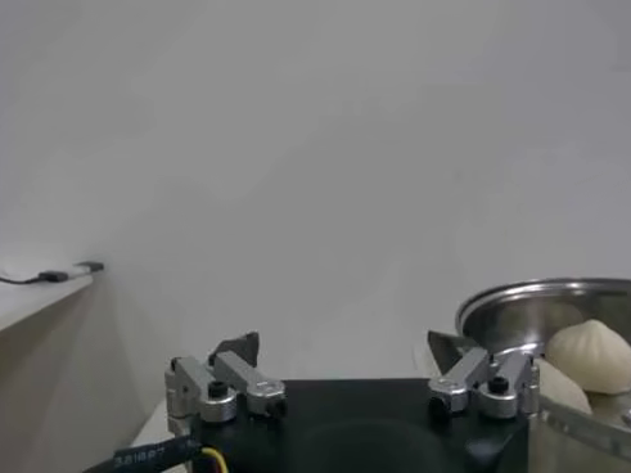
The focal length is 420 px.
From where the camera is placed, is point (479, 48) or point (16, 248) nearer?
point (479, 48)

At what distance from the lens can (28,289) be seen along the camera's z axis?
0.555 metres

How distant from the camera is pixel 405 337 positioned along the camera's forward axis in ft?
2.159

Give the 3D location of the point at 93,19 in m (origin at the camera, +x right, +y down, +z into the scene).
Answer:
(-0.306, -0.297, 0.583)

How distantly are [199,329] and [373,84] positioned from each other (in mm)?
452

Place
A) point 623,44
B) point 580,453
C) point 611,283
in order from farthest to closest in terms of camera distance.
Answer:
point 623,44, point 611,283, point 580,453

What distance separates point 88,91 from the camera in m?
0.602

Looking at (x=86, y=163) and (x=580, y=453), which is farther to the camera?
(x=86, y=163)

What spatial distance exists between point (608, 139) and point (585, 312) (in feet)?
0.958

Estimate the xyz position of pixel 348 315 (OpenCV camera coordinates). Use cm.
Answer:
(5.2, 12.3, 65.4)

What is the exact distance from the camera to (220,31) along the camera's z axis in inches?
22.84

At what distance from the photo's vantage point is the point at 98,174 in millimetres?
625

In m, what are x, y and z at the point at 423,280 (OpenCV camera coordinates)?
(0.164, 0.067, 0.637)

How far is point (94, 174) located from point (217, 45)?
0.852 feet

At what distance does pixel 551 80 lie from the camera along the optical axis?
0.575 m

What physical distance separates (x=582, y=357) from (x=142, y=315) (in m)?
0.593

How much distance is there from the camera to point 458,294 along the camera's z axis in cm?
64.0

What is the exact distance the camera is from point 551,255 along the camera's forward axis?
0.620 m

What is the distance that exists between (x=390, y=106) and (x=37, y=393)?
2.377 ft

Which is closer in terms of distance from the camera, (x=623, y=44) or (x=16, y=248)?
(x=623, y=44)

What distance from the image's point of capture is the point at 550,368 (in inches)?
12.89

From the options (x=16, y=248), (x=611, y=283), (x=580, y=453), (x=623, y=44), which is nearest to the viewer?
(x=580, y=453)

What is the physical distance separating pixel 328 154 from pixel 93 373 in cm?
51.8
